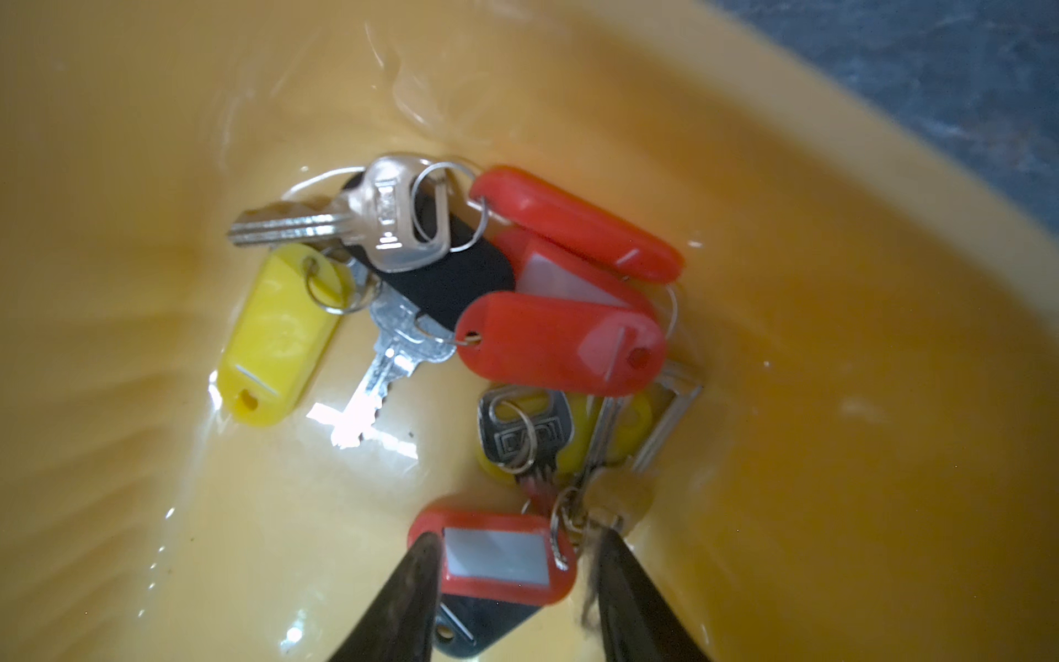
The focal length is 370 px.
To get to the yellow tag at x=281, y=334 in this view, which way must the red-tagged key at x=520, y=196 slide, left or right? left
Tell me whether the yellow tag needs to go down or up in the image to reach the red-tagged key. up
